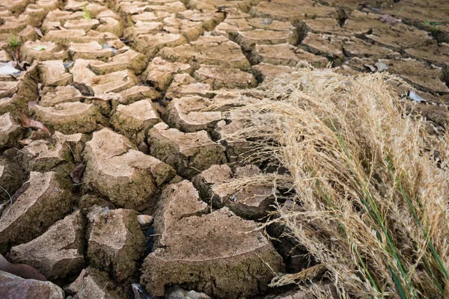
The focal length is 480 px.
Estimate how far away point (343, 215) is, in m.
0.682
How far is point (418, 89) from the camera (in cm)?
111.1
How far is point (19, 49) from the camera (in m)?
1.200
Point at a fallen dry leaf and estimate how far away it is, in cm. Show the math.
Position in the image: (32, 123)
Edges: (20, 117), (50, 132)
Size in the image = sqrt((50 - 20)^2 + (132 - 117)^2) = 34 px
True size: about 6.5 cm
Distance from the camera = focal length * true size / size in the image = 480 * 6.5 / 34 = 91.8 cm
